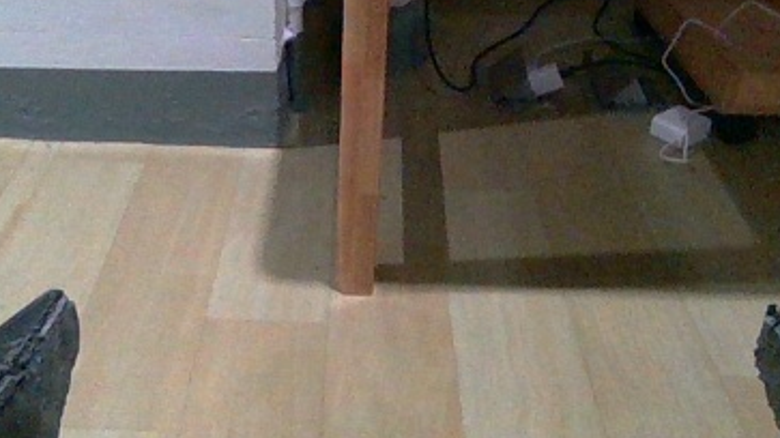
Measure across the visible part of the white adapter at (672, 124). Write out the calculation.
Physical size ≈ 7.2 cm
Opposite edges: (653, 117), (705, 137)
Apparent size = √((705 - 653)² + (137 - 117)²) = 56 px
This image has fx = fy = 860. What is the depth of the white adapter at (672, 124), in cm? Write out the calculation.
Depth = focal length × physical size / apparent size = 860 × 7.2 / 56 = 110.6 cm
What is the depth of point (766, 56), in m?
1.212
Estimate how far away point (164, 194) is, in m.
1.035
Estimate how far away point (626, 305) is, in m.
0.890
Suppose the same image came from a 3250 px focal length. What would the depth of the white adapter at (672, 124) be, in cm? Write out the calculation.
Depth = focal length × physical size / apparent size = 3250 × 7.2 / 56 = 417.9 cm
